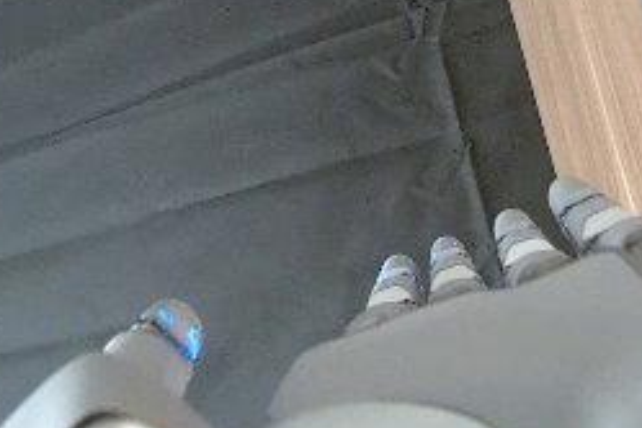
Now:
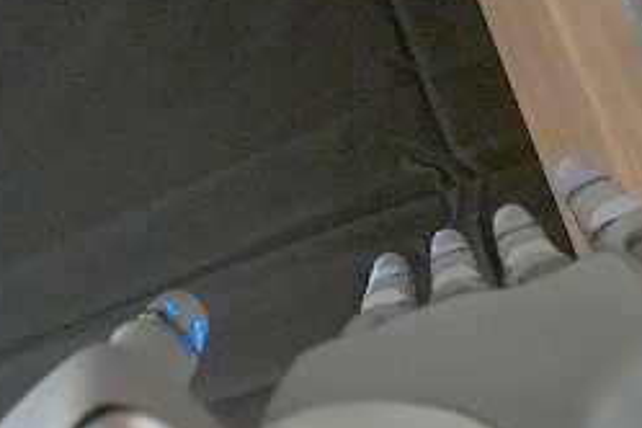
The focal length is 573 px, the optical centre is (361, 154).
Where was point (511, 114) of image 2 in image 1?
out of view
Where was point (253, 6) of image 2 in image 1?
out of view
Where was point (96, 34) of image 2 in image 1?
out of view
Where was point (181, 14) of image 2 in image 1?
out of view
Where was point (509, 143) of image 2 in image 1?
out of view
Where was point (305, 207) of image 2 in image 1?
[274, 26]
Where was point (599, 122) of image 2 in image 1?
out of view
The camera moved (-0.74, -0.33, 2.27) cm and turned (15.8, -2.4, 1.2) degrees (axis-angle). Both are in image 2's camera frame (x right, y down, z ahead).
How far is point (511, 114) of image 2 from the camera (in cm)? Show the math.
Same point in image 1: out of view, so can't triangulate
Depth by eye ≈ 51.7 cm
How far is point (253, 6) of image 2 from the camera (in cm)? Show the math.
Same point in image 1: out of view, so can't triangulate
Depth by eye ≈ 62.5 cm
